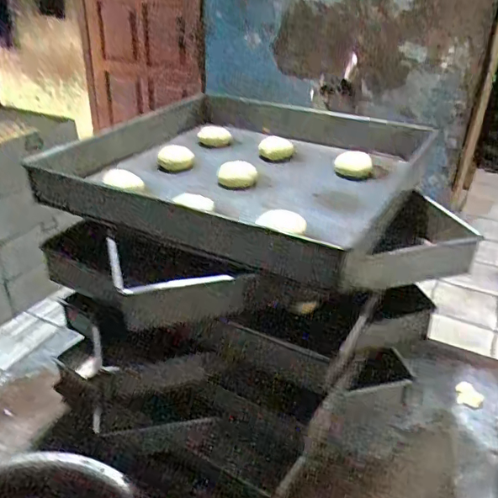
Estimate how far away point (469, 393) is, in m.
0.866
